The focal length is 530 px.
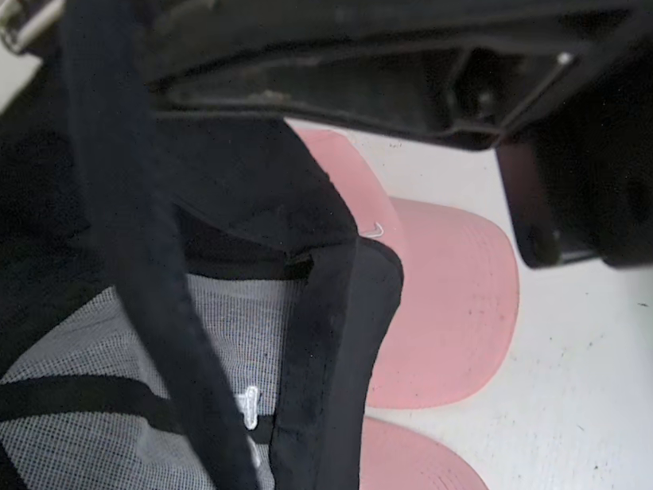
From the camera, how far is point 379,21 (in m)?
0.066

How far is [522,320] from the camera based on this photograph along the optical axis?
421mm

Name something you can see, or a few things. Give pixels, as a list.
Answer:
- silver adjustable buckle (33, 7)

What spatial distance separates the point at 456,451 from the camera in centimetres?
38.1

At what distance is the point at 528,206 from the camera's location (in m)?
0.113

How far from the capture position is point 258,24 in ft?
0.234

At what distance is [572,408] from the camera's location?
1.297ft
